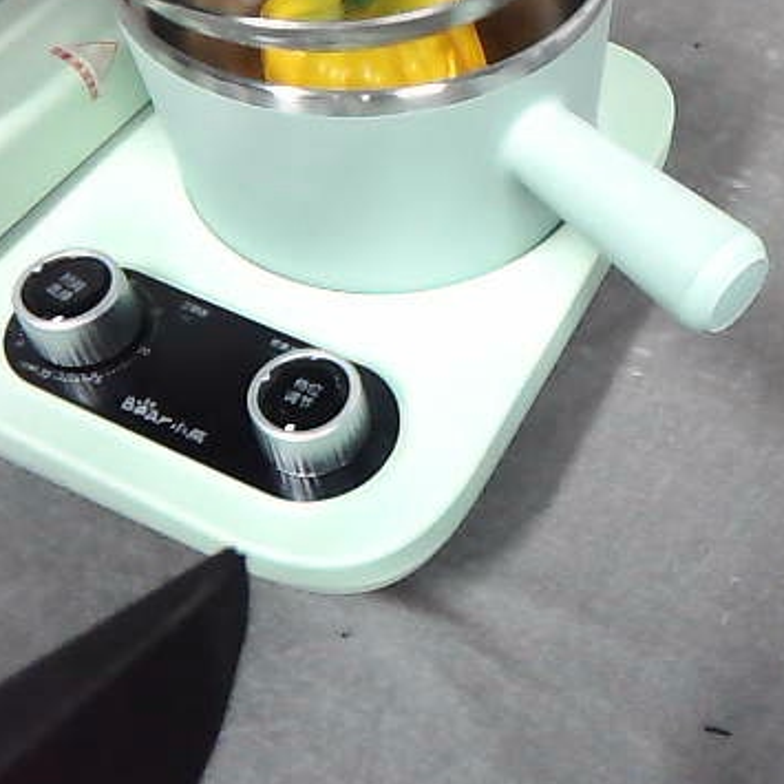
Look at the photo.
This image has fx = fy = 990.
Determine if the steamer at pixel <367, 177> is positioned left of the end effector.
Yes.
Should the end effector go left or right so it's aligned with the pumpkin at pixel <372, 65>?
left
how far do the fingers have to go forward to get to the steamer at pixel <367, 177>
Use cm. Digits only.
18
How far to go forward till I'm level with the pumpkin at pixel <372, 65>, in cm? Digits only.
19
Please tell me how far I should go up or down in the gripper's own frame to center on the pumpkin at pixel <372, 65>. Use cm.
4 up
